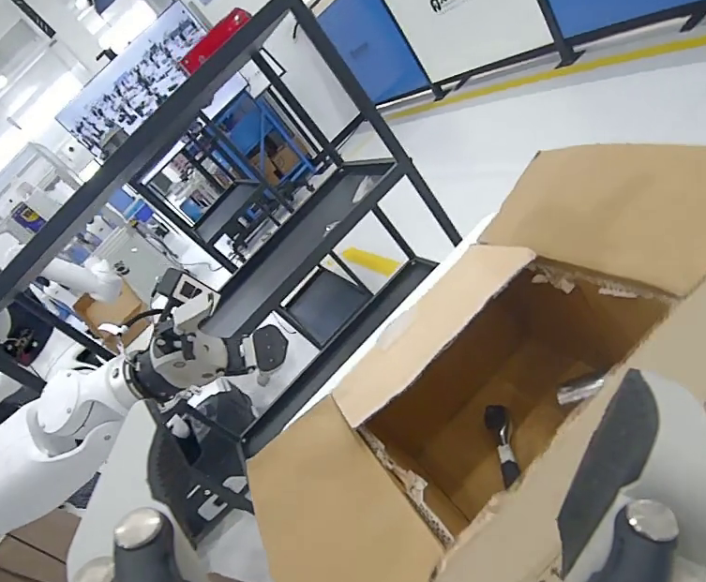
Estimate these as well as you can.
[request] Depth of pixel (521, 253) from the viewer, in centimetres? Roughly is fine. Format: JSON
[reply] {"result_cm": 42}
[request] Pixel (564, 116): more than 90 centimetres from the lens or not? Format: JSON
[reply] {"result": true}
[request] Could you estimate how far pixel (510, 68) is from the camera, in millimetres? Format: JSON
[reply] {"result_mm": 3308}
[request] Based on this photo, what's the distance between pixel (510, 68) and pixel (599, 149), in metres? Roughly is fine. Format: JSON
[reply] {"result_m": 3.35}
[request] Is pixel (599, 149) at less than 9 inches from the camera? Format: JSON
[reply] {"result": false}
